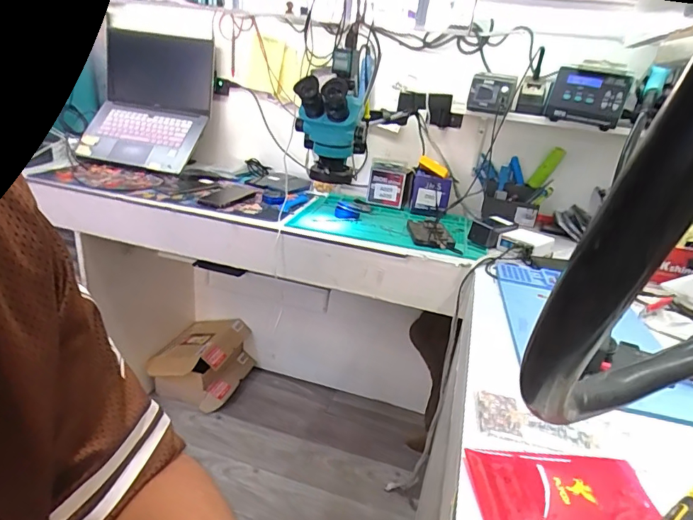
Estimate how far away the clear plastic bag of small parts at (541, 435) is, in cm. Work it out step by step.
Endpoints: (476, 410), (598, 441)
Actual size: about 13.1 cm
Size in the image = sqrt((598 - 476)^2 + (441 - 410)^2) = 126 px
Focal length: about 450 px
Distance = focal length * actual size / size in the image = 450 * 13.1 / 126 = 46.8 cm
